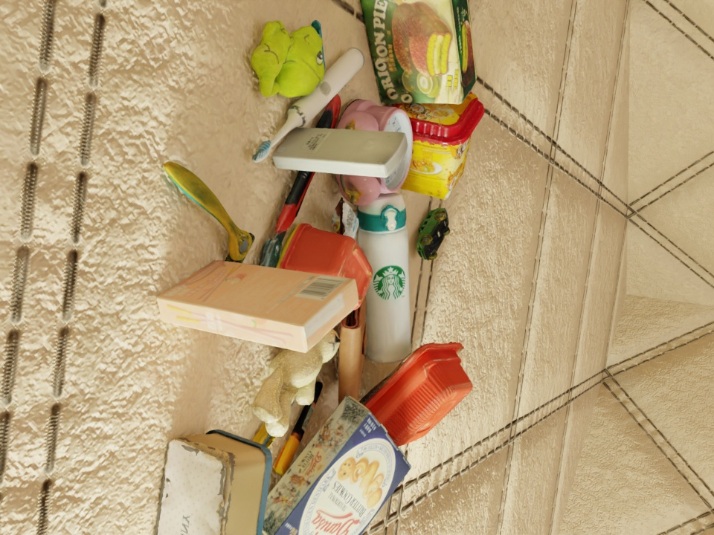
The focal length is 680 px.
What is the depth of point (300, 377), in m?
0.710
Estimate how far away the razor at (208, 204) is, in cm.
62.2
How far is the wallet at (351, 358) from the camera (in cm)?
84.6
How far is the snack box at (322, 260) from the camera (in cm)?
75.5
